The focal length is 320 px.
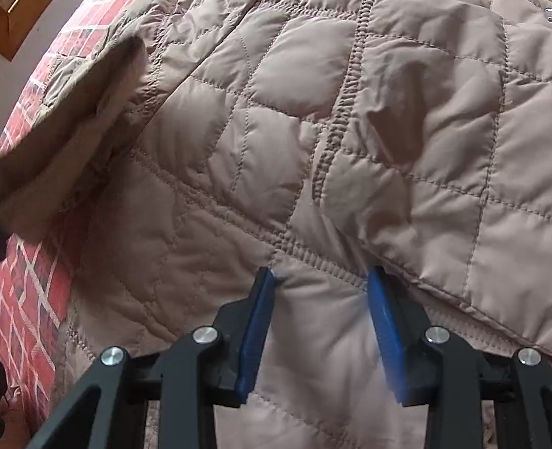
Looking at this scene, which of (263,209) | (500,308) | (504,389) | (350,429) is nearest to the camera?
(504,389)

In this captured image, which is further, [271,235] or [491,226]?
[271,235]

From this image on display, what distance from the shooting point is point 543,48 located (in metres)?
0.069

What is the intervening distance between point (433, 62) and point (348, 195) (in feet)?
0.181

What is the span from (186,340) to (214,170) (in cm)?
9.0

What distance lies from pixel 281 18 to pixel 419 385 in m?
0.174

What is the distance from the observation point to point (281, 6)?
14.6cm

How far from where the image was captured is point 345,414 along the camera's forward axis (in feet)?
0.346

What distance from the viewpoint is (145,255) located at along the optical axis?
6.20 inches

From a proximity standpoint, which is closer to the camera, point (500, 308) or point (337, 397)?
point (500, 308)

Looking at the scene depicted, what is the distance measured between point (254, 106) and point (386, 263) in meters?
0.098

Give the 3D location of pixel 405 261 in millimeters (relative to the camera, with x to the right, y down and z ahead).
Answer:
(42, 13, 97)

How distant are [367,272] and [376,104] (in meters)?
0.060

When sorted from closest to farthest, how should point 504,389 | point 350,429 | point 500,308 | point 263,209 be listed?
point 504,389, point 500,308, point 350,429, point 263,209

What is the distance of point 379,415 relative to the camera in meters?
0.100

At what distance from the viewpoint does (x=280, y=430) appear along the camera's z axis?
114 millimetres

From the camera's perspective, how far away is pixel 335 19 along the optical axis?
132 millimetres

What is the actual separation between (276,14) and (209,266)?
13.7cm

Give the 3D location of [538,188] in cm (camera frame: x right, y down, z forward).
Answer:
(7.9, -1.0, 7.1)

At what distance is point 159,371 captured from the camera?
76 millimetres

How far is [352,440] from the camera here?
0.102 metres

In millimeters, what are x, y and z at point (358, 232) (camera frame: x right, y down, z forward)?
(27, 3, 100)

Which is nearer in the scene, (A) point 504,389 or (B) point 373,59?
(A) point 504,389
